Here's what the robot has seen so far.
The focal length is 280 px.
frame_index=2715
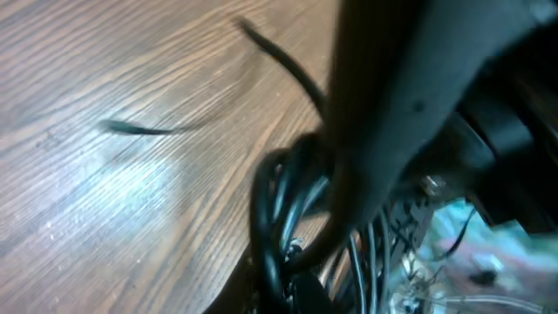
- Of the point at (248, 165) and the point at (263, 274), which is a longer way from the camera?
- the point at (248, 165)
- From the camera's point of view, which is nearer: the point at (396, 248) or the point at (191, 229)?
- the point at (191, 229)
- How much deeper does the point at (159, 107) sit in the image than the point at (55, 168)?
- 2.3 inches
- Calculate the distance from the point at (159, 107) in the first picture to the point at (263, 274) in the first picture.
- 11.1 inches
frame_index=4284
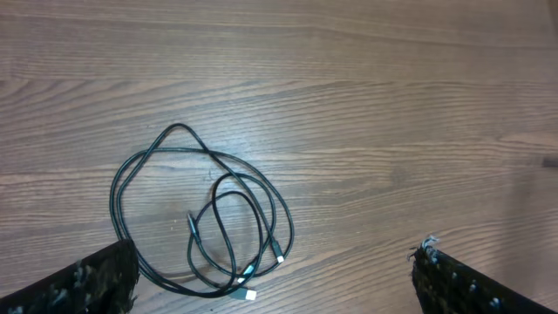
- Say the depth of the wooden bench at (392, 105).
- 20.6 inches
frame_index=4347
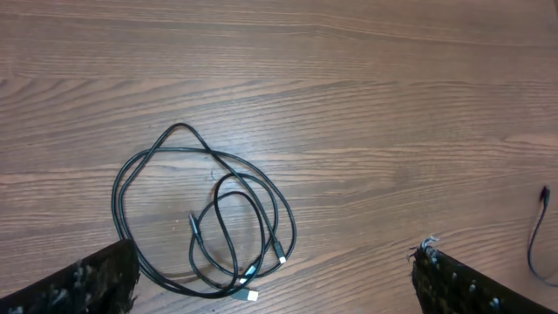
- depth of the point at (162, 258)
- 14.9 inches
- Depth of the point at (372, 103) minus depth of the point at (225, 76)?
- 2.6 inches
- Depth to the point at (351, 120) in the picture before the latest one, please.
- 19.4 inches
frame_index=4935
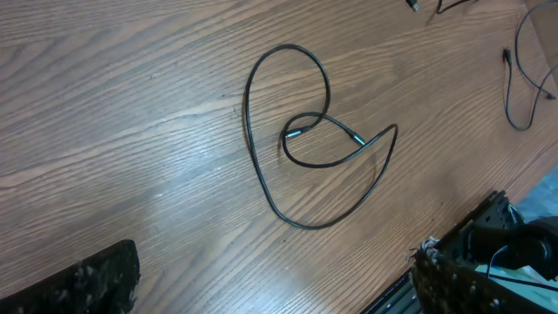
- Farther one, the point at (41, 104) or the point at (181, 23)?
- the point at (181, 23)
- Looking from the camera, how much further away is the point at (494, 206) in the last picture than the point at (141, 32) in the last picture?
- 7.8 inches
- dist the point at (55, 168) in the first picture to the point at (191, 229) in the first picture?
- 5.3 inches
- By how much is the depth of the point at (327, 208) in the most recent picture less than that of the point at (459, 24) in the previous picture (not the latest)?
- 6.8 inches
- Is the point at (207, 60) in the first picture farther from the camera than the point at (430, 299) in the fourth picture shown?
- yep
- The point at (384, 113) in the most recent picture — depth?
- 19.1 inches
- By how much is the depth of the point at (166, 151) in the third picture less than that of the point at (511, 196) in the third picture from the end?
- 6.9 inches
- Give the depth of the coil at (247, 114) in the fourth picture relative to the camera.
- 15.0 inches
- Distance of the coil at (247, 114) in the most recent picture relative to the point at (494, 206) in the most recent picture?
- 20.1 inches
